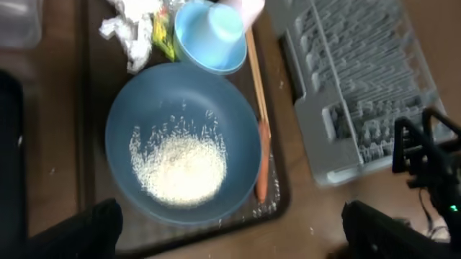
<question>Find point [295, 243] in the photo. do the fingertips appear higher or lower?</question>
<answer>Higher.</answer>
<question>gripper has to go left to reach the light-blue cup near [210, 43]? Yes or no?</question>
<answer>Yes.</answer>
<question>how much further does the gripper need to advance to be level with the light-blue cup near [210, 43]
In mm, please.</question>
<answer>268 mm.</answer>
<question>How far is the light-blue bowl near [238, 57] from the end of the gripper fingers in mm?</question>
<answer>310 mm.</answer>
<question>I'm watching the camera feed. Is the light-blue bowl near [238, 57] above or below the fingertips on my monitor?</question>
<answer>Above.</answer>
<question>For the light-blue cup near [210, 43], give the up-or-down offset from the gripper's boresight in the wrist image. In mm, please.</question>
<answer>38 mm up.</answer>
